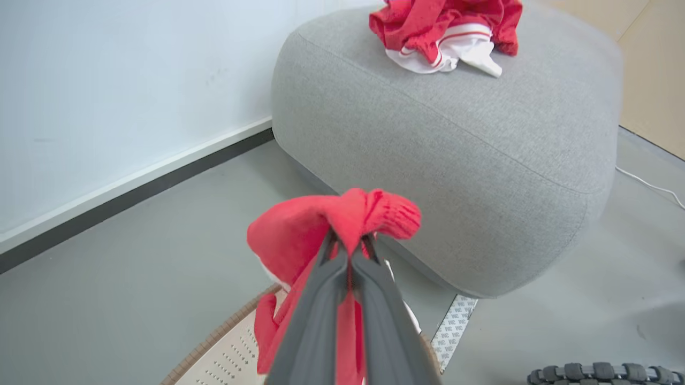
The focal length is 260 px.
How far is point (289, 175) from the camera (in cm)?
70.0
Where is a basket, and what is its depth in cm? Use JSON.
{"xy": [229, 353], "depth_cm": 29.6}
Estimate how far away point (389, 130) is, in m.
0.369
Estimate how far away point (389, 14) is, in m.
0.327
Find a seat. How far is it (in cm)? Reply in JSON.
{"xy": [455, 160], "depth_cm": 33.3}
